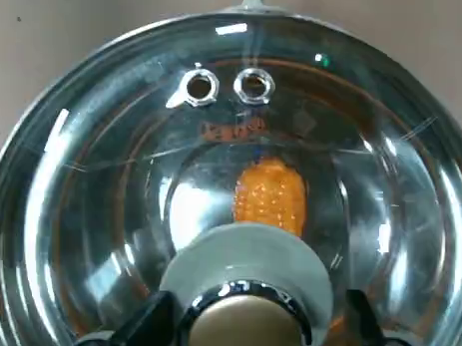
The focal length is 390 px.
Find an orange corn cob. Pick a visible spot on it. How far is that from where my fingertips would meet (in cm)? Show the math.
Where the fingertips would meet: pixel (260, 303), depth ~ 15.6 cm
Orange corn cob: pixel (271, 189), depth ~ 20.2 cm
Forward = object depth - fingertip depth = 20.2 - 15.6 = 4.6 cm
Right of the fingertips ~ 0.3 cm
Down from the fingertips ~ -4.4 cm
Total distance = sqrt(forward**2 + right**2 + down**2) = sqrt(4.6**2 + 0.3**2 + (-4.4)**2) = 6.4 cm
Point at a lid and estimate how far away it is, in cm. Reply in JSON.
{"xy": [251, 112], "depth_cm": 20.0}
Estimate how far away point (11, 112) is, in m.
0.300
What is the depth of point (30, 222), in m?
0.182
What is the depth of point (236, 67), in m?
0.188
